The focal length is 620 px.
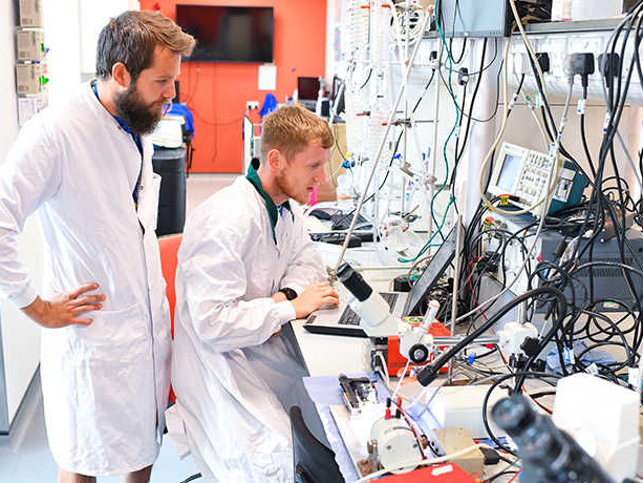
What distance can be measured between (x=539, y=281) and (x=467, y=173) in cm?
56

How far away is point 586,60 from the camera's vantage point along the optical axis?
1.36 m

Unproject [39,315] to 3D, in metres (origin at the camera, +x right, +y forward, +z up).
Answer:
(-0.69, 1.51, -0.18)

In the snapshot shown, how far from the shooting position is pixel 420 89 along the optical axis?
2858 mm

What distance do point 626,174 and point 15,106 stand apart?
90.1 inches

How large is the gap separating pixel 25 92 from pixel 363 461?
2068 mm

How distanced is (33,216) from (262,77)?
5797mm

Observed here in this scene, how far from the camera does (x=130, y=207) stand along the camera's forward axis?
5.28 feet

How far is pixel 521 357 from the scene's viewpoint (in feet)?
4.29

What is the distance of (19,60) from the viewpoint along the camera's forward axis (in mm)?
2397

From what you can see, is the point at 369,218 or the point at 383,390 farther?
the point at 369,218

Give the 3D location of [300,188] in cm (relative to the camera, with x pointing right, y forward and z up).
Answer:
(-6, 167, 14)

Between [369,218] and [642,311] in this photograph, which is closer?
[642,311]

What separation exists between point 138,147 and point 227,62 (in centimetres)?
652

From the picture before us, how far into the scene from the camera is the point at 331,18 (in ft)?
25.0

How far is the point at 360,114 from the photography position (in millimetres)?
2607

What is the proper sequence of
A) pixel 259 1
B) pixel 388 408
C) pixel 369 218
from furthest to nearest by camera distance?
pixel 259 1
pixel 369 218
pixel 388 408

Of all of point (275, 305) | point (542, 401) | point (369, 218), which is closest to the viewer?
point (542, 401)

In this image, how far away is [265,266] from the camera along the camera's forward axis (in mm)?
1680

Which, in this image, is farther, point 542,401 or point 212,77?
point 212,77

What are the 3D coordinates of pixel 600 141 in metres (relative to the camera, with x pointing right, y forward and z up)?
(0.93, 2.09, 0.33)

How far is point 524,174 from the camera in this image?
1.72 metres

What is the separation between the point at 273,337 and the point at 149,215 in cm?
48
